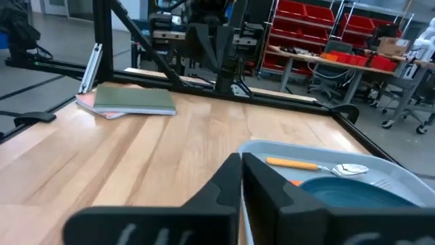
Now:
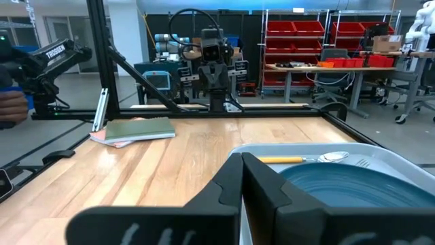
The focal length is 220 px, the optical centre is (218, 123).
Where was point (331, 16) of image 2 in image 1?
[344, 7]
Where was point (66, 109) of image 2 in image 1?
[49, 59]
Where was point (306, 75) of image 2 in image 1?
[308, 64]
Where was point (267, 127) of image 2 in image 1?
[276, 120]
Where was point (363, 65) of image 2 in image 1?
[365, 65]
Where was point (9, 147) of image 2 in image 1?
out of view
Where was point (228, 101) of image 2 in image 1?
[235, 83]
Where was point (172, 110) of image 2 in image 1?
[173, 82]
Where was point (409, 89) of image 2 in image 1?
[402, 96]
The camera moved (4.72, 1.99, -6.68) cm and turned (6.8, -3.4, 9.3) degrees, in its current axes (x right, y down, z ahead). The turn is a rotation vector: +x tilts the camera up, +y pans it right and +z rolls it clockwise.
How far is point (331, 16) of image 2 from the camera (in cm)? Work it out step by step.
Match in image 1: (344, 7)
Lens distortion: small
Without the rotation = (344, 7) rotated by (-6.8, 3.4, -9.3) degrees = (336, 16)
Disparity in x = 336 - 331 = 5 px, too small to triangulate
Depth ≈ 372.1 cm
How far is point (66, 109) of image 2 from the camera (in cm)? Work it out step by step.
Match in image 1: (49, 59)
Lens distortion: small
Without the rotation = (49, 59) rotated by (-6.8, 3.4, -9.3) degrees = (66, 114)
Disparity in y = 114 - 109 = 5 px, too small to triangulate
Depth ≈ 75.4 cm
